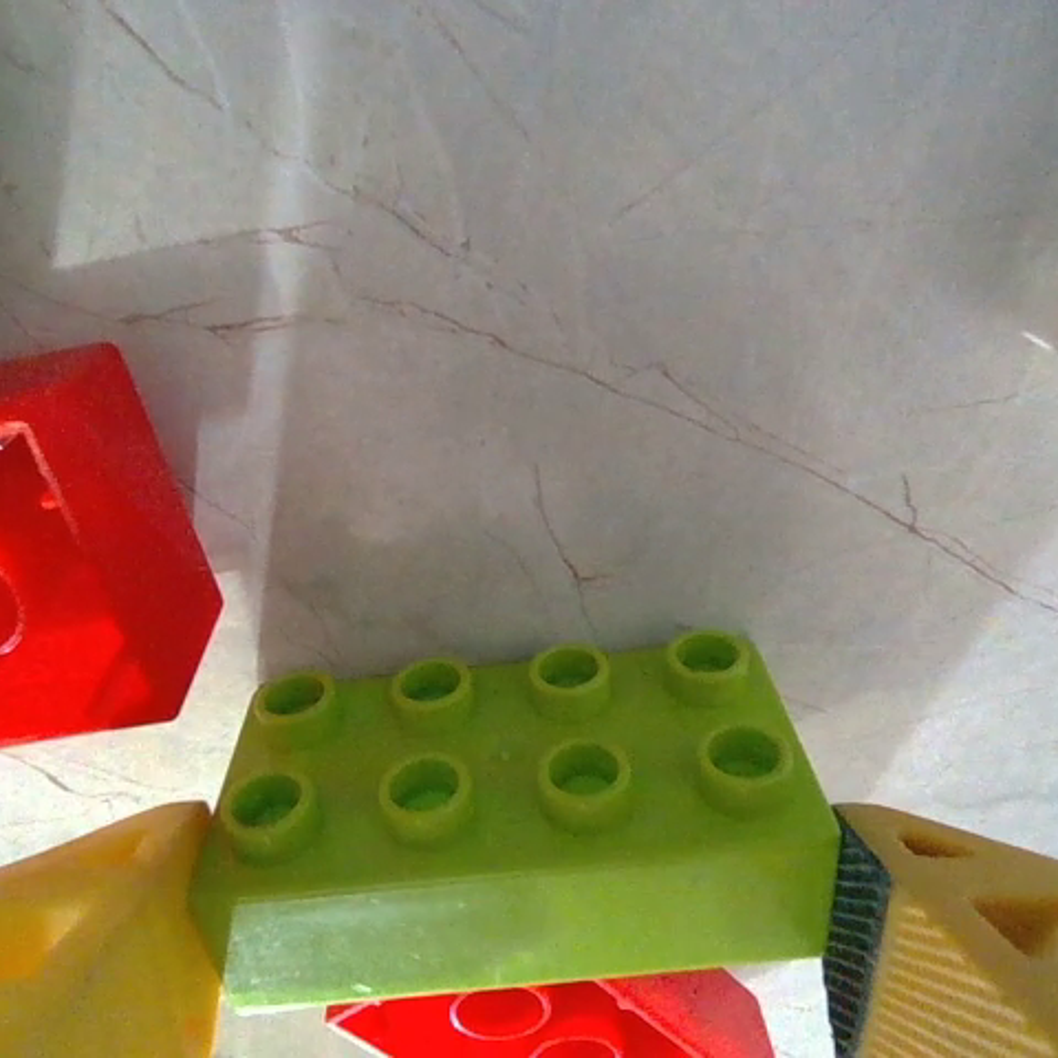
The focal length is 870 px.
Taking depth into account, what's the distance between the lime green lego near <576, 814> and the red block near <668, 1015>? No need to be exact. 2 inches.
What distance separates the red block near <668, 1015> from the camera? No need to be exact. 4 inches.
